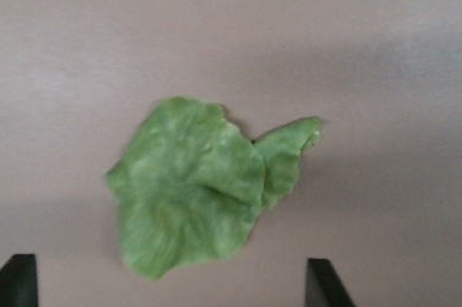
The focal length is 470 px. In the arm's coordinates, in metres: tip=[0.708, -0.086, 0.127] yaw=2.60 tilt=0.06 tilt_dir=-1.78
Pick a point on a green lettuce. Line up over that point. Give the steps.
Green lettuce: at (191, 184)
Where the gripper would land: (189, 201)
Gap right in the picture ≈ 0.002 m
Gap up in the picture ≈ 0.012 m
Picture right, in the arm's axes = (cos(yaw), sin(yaw)) = (cos(2.60), sin(2.60)) = (-0.857, 0.516)
Picture up, in the arm's axes = (-sin(yaw), cos(yaw)) = (-0.516, -0.857)
Move = gap right × picture right + gap up × picture up = 0.002 × (-0.857, 0.516) + 0.012 × (-0.516, -0.857) = (-0.008, -0.009) m
New position = tip + move = (0.708, -0.086) + (-0.008, -0.009) = (0.700, -0.095) m
Distance to move = √((-0.008)² + (-0.009)²) = 0.012 m
Already lined up (within 0.02 m)? 0.012 < 0.02, so yes
